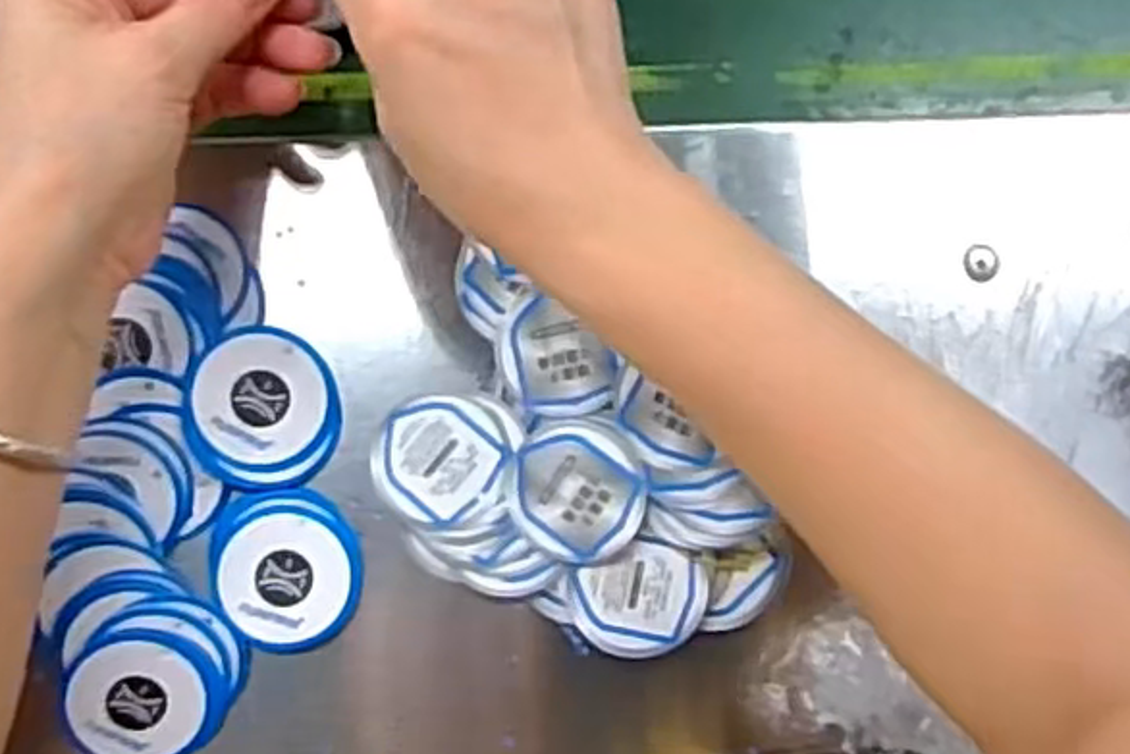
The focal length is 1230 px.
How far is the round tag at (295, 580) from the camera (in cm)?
42.5
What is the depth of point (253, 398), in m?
0.422
